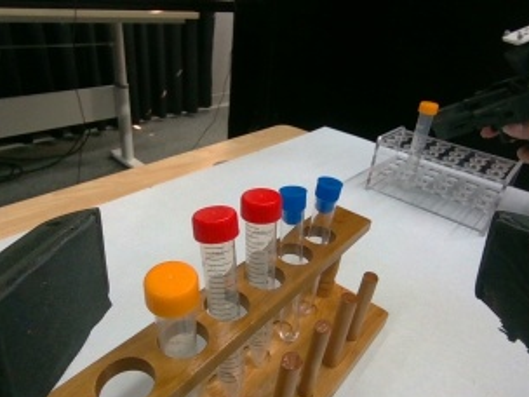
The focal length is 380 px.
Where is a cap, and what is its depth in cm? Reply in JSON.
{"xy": [173, 279], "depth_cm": 15.9}
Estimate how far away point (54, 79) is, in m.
1.897
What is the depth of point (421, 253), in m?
0.395
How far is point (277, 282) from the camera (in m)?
0.219
